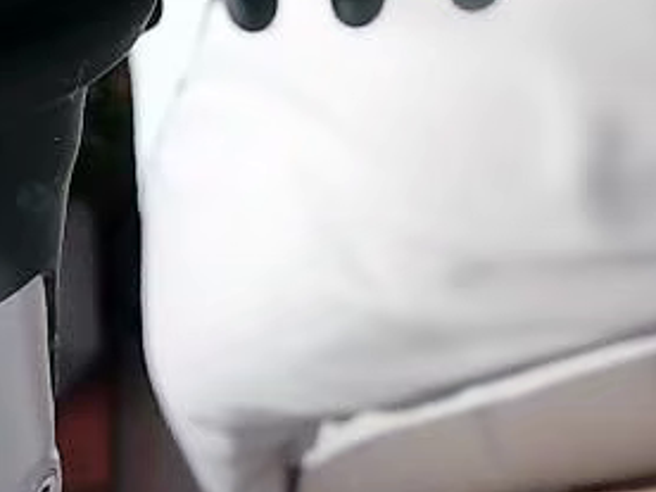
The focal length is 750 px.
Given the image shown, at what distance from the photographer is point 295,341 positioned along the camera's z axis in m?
0.664

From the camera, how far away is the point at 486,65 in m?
0.430

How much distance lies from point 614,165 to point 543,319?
0.151m

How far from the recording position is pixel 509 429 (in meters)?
0.679

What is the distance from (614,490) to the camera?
624 millimetres

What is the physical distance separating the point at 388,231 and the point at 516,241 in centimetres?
9.0

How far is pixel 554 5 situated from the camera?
1.279 ft

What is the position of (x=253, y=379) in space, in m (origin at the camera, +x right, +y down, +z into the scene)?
(-0.074, 0.132, 0.753)

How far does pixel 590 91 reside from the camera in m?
0.392

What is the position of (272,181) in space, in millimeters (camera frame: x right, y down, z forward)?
(-45, -55, 621)

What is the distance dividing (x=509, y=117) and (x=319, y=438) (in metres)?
0.591

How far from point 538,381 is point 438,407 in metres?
0.128

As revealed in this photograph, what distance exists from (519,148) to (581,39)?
7.1 cm

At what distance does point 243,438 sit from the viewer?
91.0 centimetres

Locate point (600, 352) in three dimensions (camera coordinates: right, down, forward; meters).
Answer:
(0.202, 0.078, 0.588)

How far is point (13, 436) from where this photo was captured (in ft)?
0.233

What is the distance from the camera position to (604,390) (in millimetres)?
596
